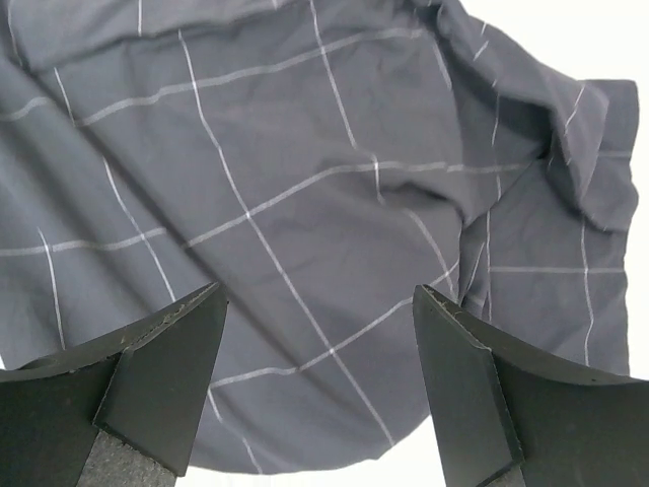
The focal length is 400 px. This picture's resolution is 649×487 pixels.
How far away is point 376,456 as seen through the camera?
0.856 feet

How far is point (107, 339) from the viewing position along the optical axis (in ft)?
0.300

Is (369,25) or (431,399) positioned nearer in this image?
(431,399)

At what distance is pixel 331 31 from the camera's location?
0.261m

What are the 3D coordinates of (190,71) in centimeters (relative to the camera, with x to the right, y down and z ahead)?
(-9.4, -11.1, 25.9)

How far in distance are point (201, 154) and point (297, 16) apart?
4.36 inches

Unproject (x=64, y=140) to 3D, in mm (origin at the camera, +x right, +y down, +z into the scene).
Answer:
(-167, -62, 244)

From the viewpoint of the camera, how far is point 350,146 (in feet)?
0.823

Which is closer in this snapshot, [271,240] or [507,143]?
[271,240]

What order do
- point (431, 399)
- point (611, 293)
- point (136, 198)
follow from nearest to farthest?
point (431, 399) < point (136, 198) < point (611, 293)

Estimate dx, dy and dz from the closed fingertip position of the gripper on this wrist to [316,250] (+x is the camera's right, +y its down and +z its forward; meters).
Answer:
(-0.004, -0.013, 0.098)

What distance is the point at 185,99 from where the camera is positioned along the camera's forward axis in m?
0.256

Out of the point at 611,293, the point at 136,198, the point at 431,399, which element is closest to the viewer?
the point at 431,399

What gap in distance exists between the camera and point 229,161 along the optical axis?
0.249 meters

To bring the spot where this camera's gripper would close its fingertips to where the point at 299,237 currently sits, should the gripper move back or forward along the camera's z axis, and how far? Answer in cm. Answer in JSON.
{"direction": "forward", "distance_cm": 9.8}

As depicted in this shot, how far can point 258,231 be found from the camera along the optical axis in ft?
0.806

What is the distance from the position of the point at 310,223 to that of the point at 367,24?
0.454ft

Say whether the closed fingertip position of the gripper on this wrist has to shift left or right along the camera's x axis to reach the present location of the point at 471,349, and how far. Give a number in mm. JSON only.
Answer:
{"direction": "right", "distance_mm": 36}

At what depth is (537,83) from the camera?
280 mm

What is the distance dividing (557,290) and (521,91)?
0.176 meters

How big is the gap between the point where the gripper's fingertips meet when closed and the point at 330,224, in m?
0.103

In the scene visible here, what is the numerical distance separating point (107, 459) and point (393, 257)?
19.6cm

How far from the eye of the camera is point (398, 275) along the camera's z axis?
0.820 feet

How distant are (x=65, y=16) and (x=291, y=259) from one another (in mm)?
218

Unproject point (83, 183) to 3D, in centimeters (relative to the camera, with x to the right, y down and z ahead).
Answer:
(-15.4, -3.5, 24.4)
